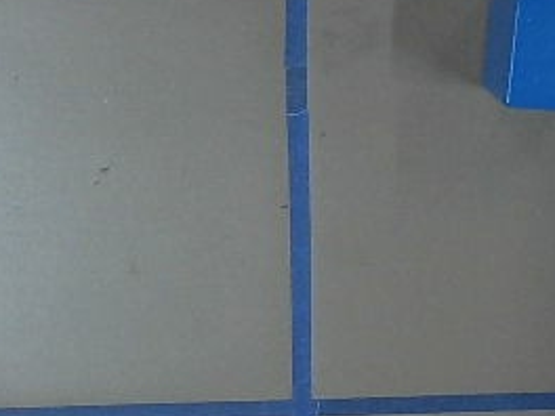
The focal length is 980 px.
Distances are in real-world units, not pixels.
### What's the spatial distance between the point at column 200, row 400 and the point at column 192, row 192?
111 mm

### The point at column 413, row 99 is how far from the camera?
463 mm

### In this picture, how far from the camera is the point at column 200, row 400?
508 mm

### Depth of the point at column 146, row 183 from the viewer?
474 mm

### Based on this photo, what's the distance between the point at column 80, row 280 and the point at column 146, row 183?
60 mm

### Compute the depth of the point at column 192, row 192 in camera coordinates.
476 mm

